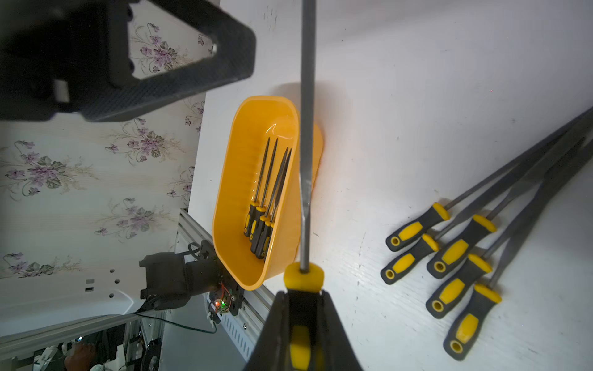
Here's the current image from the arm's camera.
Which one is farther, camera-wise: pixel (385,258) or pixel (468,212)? Probably pixel (385,258).
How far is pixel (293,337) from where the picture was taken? 3.0 inches.
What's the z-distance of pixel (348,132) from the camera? Estimated at 10.5 inches.
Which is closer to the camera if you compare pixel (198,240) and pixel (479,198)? pixel (479,198)
